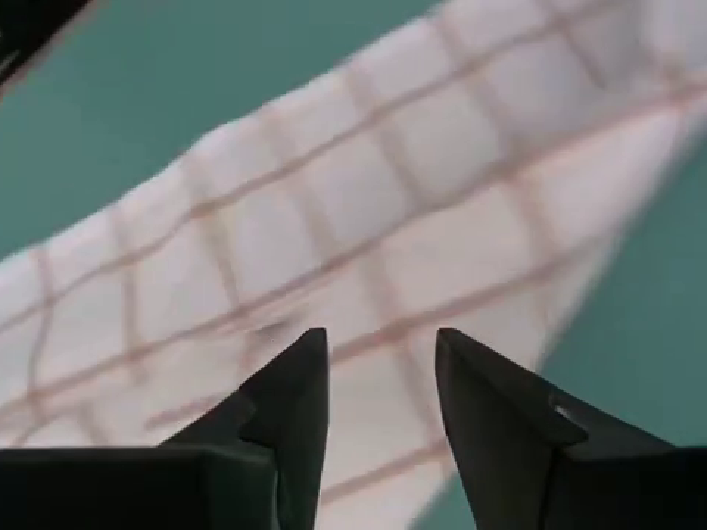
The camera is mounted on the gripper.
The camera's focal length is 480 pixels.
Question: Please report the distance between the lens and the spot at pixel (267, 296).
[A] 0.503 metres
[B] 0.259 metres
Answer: B

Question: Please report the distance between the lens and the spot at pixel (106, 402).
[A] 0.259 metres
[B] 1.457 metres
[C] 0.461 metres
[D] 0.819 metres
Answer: A

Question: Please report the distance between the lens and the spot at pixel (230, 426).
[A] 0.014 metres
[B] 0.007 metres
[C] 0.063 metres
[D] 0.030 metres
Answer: C

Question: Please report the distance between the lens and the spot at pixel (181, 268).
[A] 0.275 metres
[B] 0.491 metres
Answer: A

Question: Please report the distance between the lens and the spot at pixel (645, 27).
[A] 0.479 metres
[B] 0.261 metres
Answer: B

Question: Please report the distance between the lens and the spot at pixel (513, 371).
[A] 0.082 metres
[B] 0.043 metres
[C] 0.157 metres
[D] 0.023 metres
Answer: A

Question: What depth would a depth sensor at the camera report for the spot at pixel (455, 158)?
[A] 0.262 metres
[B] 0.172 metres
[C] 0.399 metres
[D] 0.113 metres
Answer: A

